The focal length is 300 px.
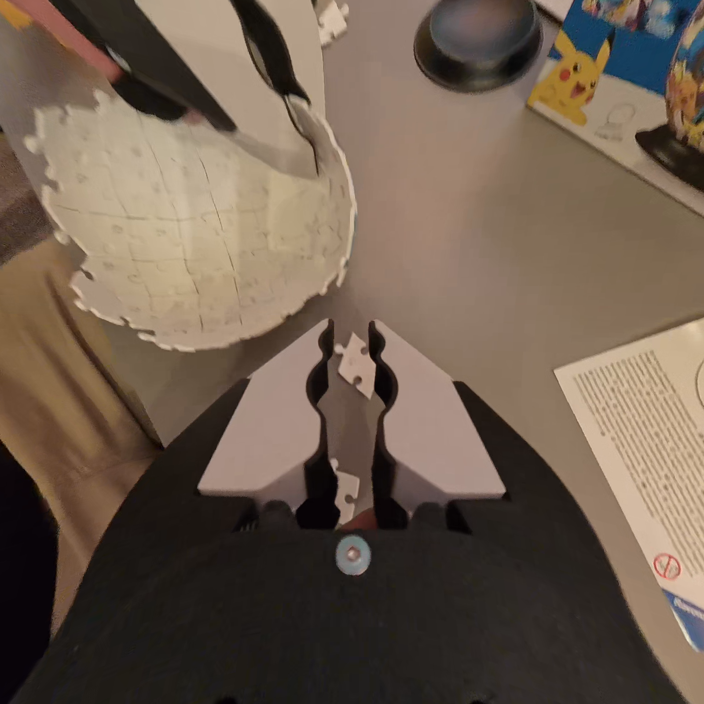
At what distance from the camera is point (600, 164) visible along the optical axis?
0.641ft

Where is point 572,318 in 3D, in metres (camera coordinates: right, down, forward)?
(0.136, -0.021, 0.182)

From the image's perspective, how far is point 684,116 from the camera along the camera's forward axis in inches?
6.13

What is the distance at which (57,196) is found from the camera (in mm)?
142

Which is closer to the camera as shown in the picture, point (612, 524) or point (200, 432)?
point (200, 432)

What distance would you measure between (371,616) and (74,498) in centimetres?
25.6

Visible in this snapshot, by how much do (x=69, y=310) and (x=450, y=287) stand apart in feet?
0.973

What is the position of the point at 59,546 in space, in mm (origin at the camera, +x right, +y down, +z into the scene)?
(-195, 129, 197)

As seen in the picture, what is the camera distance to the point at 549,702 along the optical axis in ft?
0.120

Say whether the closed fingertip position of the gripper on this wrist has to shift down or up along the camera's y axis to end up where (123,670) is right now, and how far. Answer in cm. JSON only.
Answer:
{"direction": "down", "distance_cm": 5.6}

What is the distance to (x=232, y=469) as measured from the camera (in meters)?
0.067

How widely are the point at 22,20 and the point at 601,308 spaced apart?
498 mm

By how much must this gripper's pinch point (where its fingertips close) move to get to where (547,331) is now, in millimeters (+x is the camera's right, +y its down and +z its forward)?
(120, 2, 30)

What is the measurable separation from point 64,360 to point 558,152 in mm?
394

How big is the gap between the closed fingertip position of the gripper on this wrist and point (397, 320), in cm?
5.2

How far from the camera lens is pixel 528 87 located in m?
0.211

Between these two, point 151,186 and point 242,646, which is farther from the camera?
point 151,186

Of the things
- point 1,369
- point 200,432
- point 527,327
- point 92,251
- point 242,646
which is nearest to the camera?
point 242,646

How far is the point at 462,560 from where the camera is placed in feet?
0.161

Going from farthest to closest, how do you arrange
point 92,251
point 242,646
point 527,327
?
1. point 527,327
2. point 92,251
3. point 242,646

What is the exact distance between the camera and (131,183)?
161mm

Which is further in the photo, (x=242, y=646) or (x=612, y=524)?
(x=612, y=524)

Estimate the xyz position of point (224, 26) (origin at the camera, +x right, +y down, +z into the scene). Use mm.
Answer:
(-43, -111, 101)

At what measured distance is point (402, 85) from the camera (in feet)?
0.734

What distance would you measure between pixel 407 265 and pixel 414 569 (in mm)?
181

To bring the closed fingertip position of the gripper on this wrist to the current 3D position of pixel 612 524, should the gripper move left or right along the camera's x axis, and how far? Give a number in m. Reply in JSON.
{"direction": "right", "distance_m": 0.141}

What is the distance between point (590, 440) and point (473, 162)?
0.638ft
